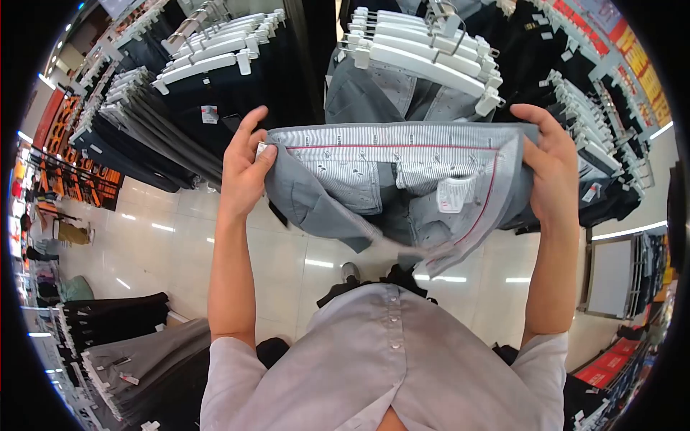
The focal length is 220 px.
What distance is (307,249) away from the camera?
143.4 cm

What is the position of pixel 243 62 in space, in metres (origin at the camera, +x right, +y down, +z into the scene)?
(-0.213, -0.320, 0.338)

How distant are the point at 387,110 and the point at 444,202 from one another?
306mm

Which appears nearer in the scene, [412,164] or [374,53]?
[412,164]

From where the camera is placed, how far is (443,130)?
0.19m

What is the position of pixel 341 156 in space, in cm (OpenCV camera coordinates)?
(-0.6, -6.8, 24.4)

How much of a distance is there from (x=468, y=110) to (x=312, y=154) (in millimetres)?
376

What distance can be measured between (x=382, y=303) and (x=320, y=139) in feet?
1.02

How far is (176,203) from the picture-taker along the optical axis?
149.3 centimetres

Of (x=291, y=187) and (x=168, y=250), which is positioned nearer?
(x=291, y=187)

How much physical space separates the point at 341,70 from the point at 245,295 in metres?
0.44

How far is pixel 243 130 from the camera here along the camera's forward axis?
0.740ft

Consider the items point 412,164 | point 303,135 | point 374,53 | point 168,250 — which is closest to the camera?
point 412,164

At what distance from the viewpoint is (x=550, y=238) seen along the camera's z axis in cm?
16.4

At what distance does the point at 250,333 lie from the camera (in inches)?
12.27

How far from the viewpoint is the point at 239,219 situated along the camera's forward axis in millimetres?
263

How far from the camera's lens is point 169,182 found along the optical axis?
124.1 cm

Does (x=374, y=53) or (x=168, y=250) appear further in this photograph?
(x=168, y=250)

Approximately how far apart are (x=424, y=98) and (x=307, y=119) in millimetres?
508

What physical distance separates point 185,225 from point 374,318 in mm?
1753

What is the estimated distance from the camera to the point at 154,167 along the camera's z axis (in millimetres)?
980

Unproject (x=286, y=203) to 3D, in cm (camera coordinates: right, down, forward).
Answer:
(-9.3, -2.0, 33.3)

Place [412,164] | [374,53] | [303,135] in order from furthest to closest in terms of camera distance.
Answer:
[374,53]
[303,135]
[412,164]
